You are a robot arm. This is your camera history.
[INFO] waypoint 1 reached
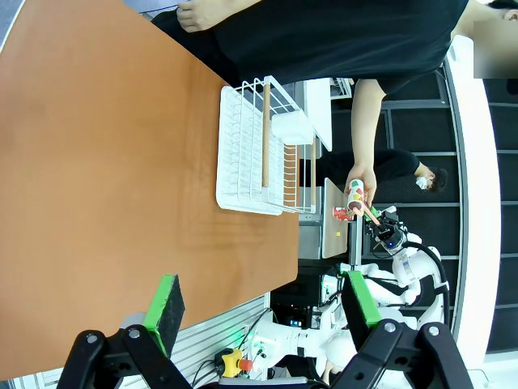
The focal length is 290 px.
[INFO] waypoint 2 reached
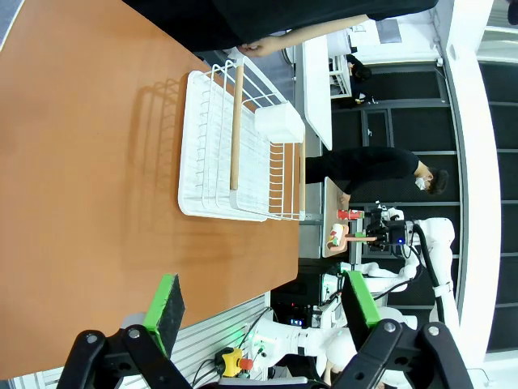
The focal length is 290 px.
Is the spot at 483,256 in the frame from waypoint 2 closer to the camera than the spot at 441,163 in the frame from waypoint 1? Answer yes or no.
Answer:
Yes.
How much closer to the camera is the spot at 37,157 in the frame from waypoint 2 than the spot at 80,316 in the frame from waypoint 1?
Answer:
5 centimeters.
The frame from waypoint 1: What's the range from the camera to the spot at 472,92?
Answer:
About 283 centimeters.
